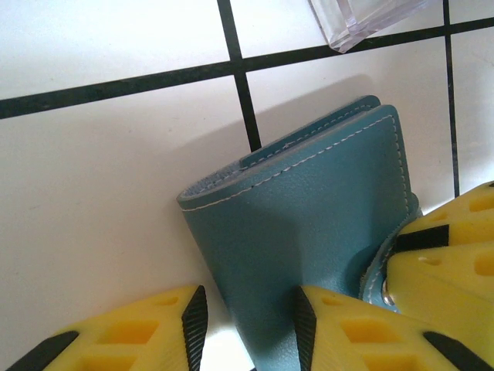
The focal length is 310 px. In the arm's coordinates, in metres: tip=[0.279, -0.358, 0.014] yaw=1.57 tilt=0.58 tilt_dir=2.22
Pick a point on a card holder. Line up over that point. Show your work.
Card holder: at (302, 212)
Going straight down, the gripper lands at: (250, 298)
Gap right in the picture ~ 0.011 m
Gap up in the picture ~ 0.027 m
Picture right, in the arm's axes = (cos(yaw), sin(yaw)) = (cos(1.57), sin(1.57)) = (0.001, 1.000)
Picture up, in the arm's axes = (-sin(yaw), cos(yaw)) = (-1.000, 0.001)
Move = gap right * picture right + gap up * picture up = 0.011 * (0.001, 1.000) + 0.027 * (-1.000, 0.001) = (-0.027, 0.011) m
Goal = tip + move = (0.279, -0.358) + (-0.027, 0.011) = (0.252, -0.347) m
Length of the move = sqrt((-0.027)**2 + 0.011**2) = 0.029 m
Lined up to begin with (within 0.02 m)? 0.029 >= 0.02, so no
